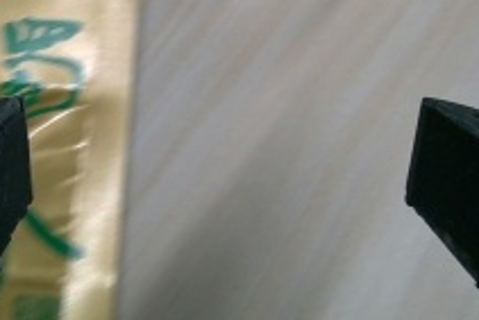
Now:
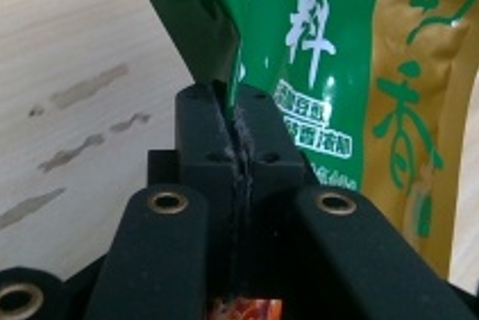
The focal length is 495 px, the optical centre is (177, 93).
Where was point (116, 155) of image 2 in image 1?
out of view
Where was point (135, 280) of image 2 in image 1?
on the gripper
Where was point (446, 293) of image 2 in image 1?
on the gripper
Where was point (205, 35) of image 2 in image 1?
moved
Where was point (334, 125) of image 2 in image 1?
out of view
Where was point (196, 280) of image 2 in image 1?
on the gripper
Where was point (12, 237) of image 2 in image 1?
out of view
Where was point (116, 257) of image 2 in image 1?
on the gripper
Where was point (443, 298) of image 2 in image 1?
on the gripper
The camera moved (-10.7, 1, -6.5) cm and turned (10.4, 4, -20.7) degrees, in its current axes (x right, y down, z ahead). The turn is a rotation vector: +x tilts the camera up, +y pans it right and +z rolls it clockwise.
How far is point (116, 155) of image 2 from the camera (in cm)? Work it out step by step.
Match in image 1: out of view, so can't triangulate
Depth: about 20.3 cm
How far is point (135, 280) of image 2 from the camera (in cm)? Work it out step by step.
Match in image 1: it moves with the camera, so can't triangulate
Depth: about 5.6 cm
